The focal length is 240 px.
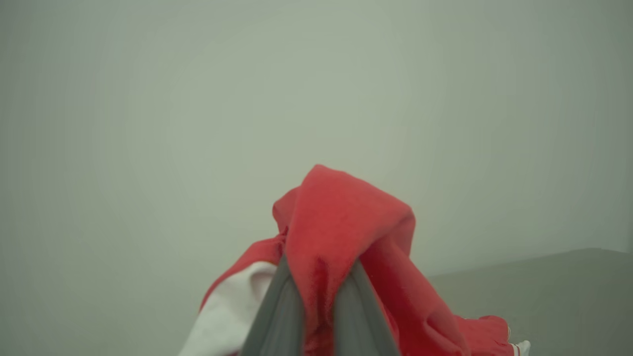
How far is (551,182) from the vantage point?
0.679m

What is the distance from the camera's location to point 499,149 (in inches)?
26.18

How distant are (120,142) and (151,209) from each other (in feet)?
0.655

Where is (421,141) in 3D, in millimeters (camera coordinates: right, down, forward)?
(340, -175, 777)

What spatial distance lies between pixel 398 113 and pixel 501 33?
0.415m

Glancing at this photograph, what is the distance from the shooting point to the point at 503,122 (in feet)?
2.194

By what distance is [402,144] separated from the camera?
2.548 feet

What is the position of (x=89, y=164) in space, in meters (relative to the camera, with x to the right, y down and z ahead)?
(-0.617, -0.088, 0.653)

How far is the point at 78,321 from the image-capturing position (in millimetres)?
689

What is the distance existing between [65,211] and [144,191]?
0.216m

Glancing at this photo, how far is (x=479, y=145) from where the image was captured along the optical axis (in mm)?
669

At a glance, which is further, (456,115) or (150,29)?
(456,115)

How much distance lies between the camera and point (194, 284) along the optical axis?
0.741 meters

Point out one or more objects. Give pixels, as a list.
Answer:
- fabric [341,218]

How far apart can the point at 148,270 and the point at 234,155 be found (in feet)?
1.391

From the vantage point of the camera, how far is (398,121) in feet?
2.508
